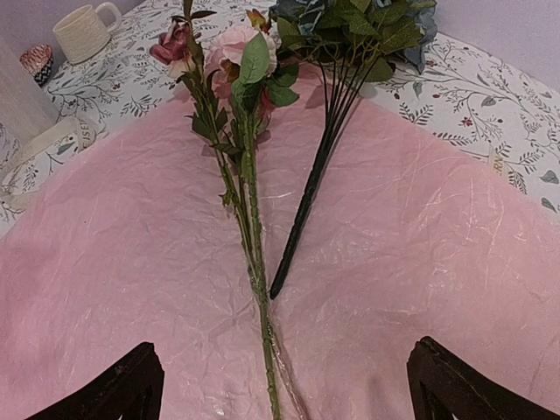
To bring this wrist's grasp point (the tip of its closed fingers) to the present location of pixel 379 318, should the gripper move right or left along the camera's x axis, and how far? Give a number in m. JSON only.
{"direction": "right", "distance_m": 0.068}

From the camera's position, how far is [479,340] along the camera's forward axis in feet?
0.559

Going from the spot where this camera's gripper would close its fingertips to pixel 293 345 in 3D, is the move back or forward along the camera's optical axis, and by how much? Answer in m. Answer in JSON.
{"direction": "forward", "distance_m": 0.101}

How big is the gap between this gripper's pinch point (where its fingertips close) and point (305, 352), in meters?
0.111

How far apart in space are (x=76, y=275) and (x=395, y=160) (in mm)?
318

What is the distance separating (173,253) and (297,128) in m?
0.165

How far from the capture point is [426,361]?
0.083 meters

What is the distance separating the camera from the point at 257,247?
22.3 cm

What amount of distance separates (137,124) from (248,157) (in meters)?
0.169

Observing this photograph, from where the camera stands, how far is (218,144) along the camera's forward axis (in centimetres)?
25.6

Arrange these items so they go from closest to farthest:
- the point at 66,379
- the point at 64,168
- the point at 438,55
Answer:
the point at 66,379
the point at 64,168
the point at 438,55

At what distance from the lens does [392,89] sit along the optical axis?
1.000 feet

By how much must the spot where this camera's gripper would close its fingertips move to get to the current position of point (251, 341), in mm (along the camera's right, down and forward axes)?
(-23, 43, 105)

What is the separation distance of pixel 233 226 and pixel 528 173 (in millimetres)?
306

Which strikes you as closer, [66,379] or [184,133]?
[66,379]

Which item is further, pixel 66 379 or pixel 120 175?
pixel 120 175

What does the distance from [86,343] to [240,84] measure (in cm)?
27.8

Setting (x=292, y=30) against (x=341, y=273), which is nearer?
(x=341, y=273)

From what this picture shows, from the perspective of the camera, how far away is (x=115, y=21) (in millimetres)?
464

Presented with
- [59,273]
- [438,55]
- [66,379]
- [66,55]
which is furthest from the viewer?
[66,55]

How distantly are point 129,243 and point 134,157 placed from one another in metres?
0.100

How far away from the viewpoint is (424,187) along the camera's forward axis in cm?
23.4

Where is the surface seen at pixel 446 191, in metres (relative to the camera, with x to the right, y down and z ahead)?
(0.139, -0.014, 0.224)

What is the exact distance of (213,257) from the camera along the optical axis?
0.230m

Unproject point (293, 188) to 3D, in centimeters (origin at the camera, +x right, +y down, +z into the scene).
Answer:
(1.0, -1.7, 25.3)

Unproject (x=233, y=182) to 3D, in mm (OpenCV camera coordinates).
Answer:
(-41, -22, 249)

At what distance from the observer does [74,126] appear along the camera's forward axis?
0.339m
